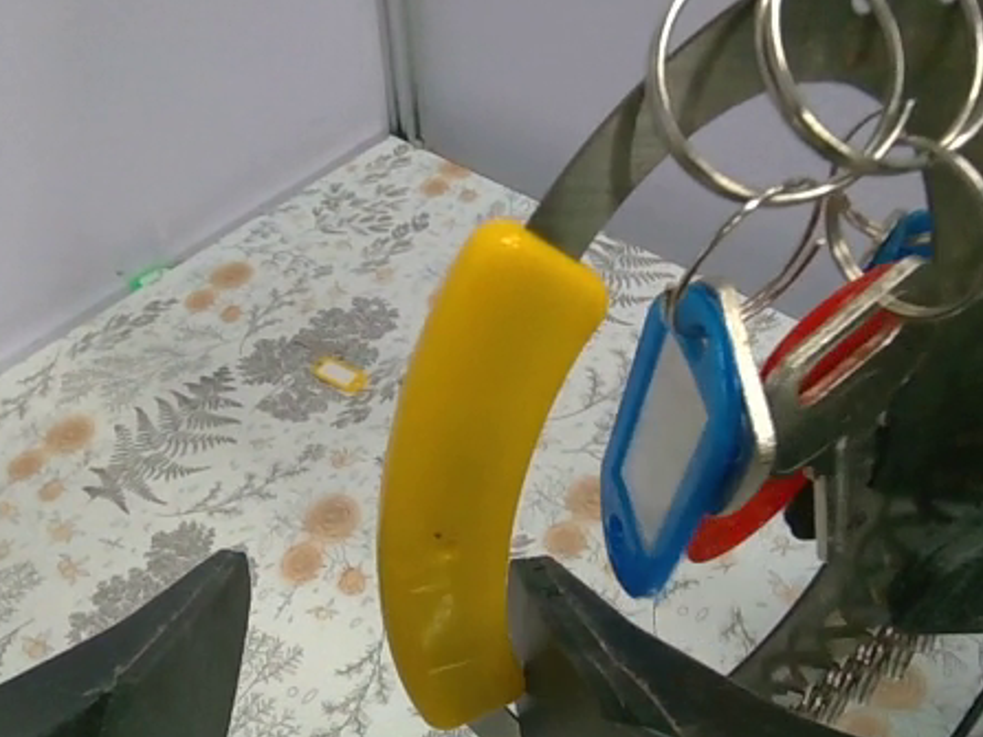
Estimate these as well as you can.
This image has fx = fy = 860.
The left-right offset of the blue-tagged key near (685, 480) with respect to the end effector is 3.7 centimeters to the right.
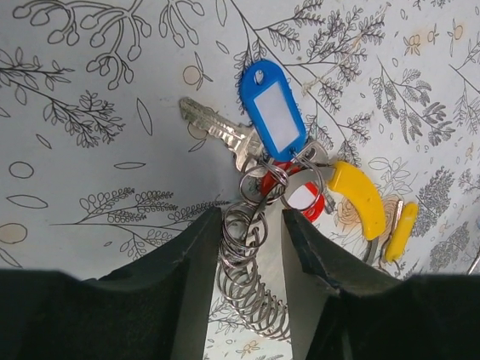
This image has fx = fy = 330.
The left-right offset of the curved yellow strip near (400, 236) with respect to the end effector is 11.0 centimeters to the right.
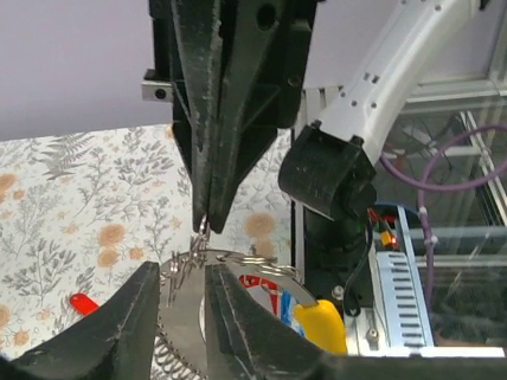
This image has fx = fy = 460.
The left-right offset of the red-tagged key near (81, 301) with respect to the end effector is 12.9 centimeters to the left.
